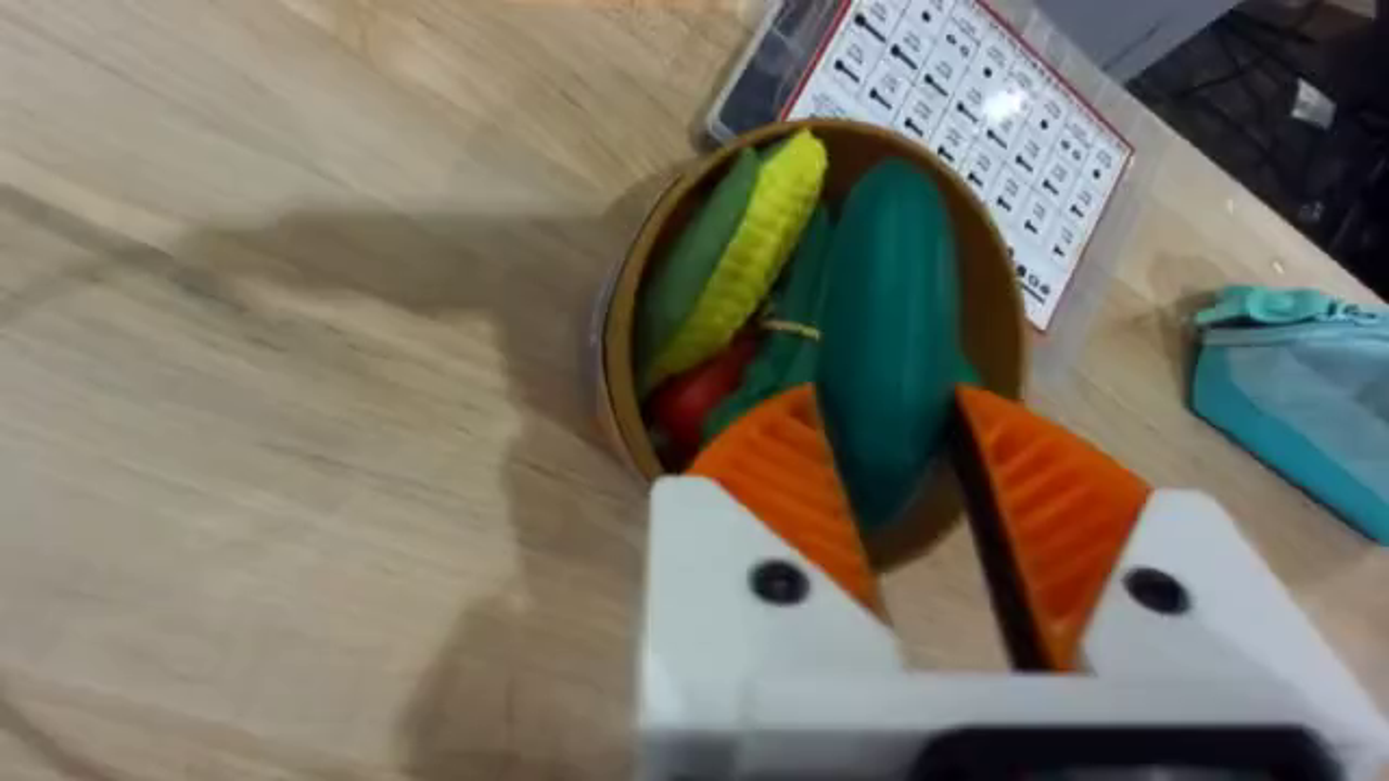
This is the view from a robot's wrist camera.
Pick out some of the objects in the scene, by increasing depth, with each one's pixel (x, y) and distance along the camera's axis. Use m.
yellow toy corn: [788, 187], 0.210 m
red toy vegetable: [678, 408], 0.246 m
brown bowl: [992, 315], 0.259 m
teal mesh pouch: [1298, 380], 0.377 m

